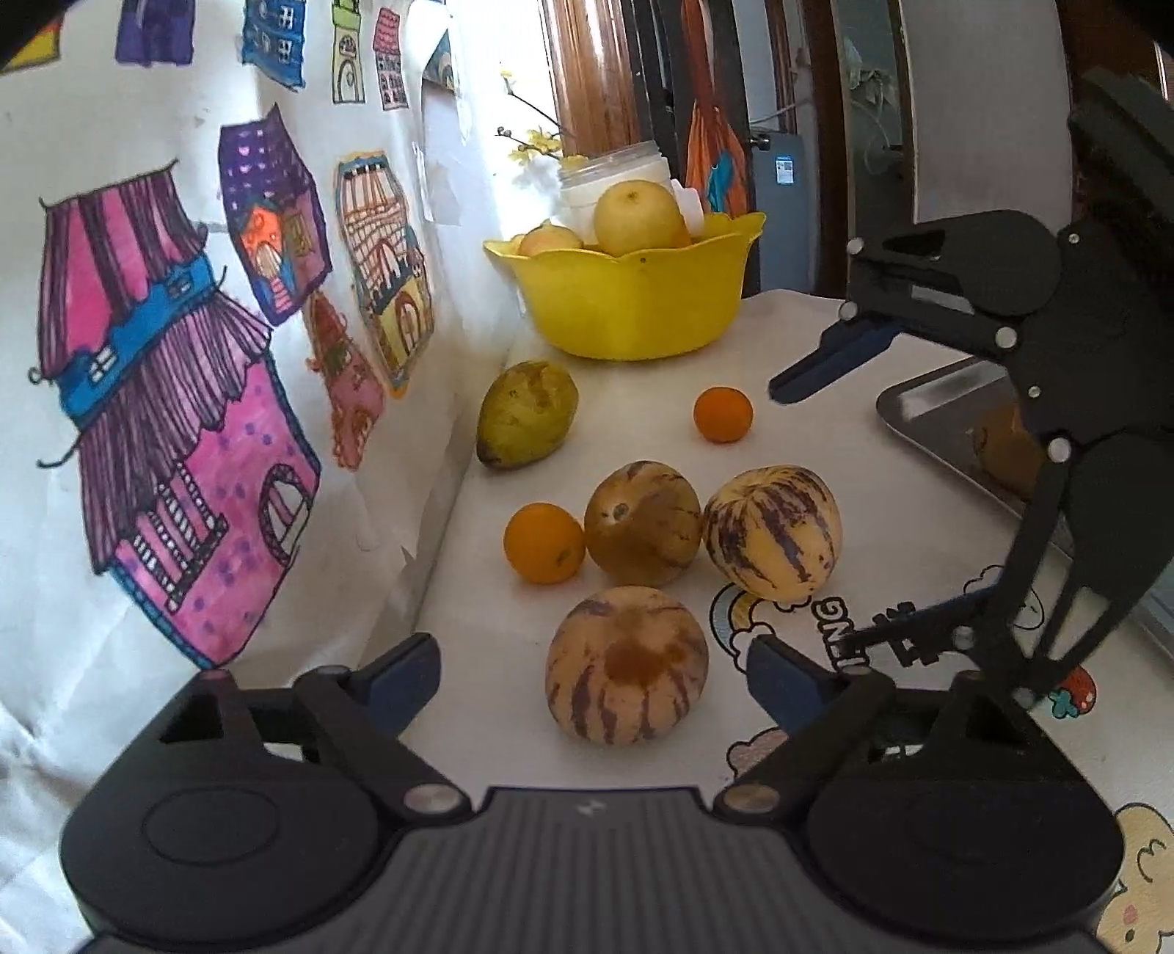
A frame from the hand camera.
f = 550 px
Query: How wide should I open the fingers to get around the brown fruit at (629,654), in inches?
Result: 1.9in
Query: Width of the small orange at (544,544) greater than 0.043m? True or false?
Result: False
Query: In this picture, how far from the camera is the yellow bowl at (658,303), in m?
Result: 0.344m
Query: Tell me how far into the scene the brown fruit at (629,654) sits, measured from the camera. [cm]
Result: 14.6cm
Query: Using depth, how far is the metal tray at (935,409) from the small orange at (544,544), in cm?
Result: 27.3cm
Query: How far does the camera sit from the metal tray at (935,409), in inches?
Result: 11.9in
